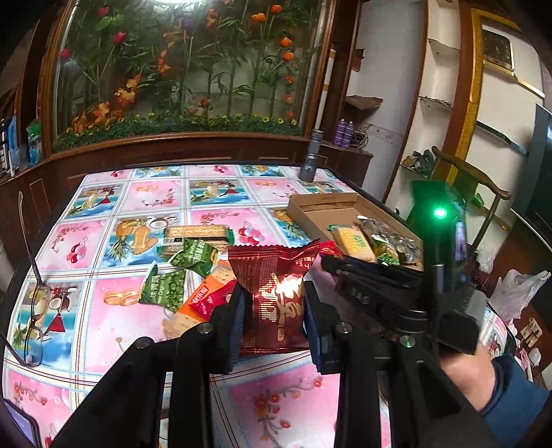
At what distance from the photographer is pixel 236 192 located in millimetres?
464

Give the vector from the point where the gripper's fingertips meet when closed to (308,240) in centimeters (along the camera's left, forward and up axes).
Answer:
(-5.7, 22.2, 2.1)

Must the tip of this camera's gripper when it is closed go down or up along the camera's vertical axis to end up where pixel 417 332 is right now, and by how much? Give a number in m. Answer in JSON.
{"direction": "down", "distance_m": 0.027}

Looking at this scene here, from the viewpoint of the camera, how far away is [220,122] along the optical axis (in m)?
1.160

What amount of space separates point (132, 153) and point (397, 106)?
1905 millimetres

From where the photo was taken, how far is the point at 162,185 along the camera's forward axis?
433 mm

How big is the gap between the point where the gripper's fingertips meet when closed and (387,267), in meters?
0.137

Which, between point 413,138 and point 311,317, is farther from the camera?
point 413,138

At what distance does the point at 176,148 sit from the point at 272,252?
120.6cm

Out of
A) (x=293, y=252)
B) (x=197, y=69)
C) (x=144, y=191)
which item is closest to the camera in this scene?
(x=293, y=252)

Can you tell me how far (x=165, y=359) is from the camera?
0.062 metres

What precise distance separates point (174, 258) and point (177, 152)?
42.20 inches

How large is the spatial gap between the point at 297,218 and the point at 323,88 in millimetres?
1510

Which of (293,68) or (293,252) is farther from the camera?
(293,68)

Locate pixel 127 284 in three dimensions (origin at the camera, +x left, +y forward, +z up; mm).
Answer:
(181, 210, -64)

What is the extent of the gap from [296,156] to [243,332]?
152.5 centimetres

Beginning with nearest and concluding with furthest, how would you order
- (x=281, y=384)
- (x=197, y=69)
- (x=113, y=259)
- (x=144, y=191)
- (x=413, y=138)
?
(x=281, y=384) < (x=113, y=259) < (x=144, y=191) < (x=197, y=69) < (x=413, y=138)

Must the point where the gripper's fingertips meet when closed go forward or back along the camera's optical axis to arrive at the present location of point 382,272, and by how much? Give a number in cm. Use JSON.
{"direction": "forward", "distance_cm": 6.7}

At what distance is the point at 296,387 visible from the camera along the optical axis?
0.510ft

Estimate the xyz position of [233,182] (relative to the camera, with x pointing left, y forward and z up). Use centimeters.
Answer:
(10.1, 50.4, 12.1)

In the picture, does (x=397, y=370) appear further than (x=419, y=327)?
No

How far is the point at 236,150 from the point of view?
4.114ft

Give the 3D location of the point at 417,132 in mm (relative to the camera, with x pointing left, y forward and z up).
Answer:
(-973, 1090, 678)

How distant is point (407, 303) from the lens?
0.350ft

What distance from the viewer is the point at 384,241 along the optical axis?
0.335m

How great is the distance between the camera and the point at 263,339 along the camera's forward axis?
9.4cm

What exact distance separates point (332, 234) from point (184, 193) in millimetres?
315
